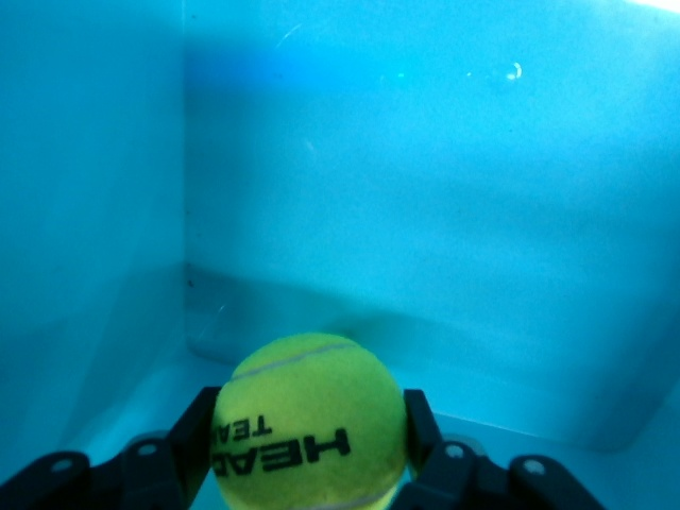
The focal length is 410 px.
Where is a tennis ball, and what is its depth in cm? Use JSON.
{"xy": [308, 432], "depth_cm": 11.8}
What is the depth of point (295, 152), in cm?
15.3
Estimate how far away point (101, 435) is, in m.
0.150
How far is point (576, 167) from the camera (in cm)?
14.1
